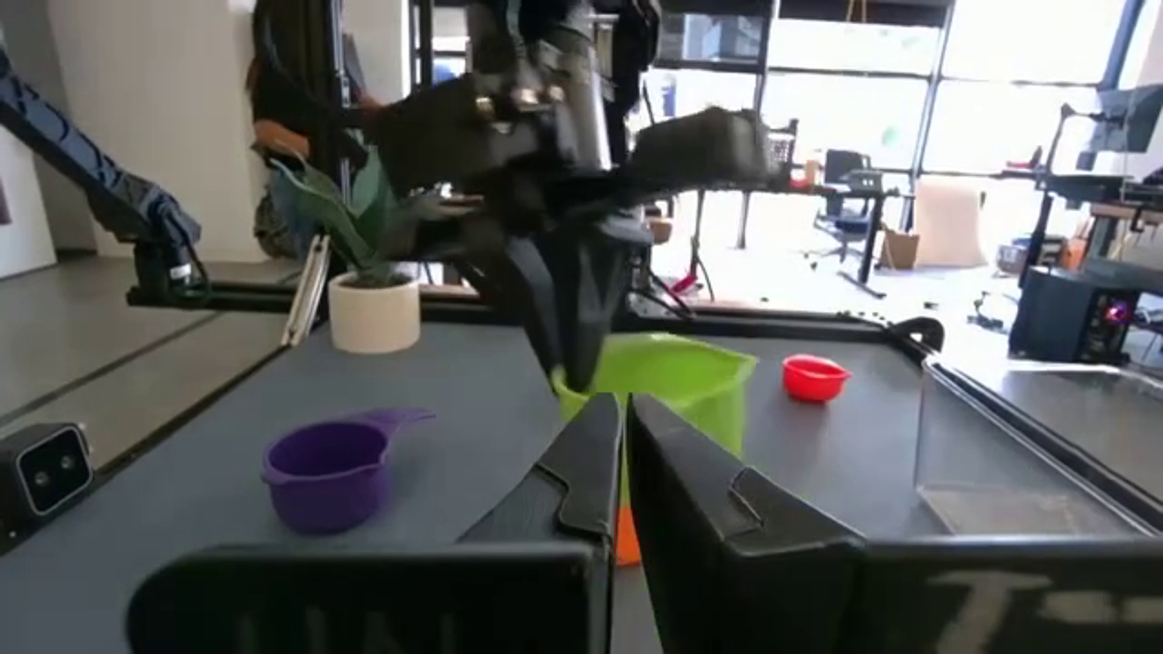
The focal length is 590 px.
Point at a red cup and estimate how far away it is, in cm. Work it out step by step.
Pixel: (813, 375)
Edges: (784, 378), (847, 378)
Size in pixels = 847 - 784 = 63 px
Real size: about 5.8 cm
Distance = focal length * real size / size in pixels = 590 * 5.8 / 63 = 54.3 cm
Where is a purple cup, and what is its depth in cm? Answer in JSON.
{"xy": [329, 498], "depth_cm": 34.6}
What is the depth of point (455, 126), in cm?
20.7
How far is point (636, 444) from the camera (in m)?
0.090
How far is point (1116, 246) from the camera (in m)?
3.291
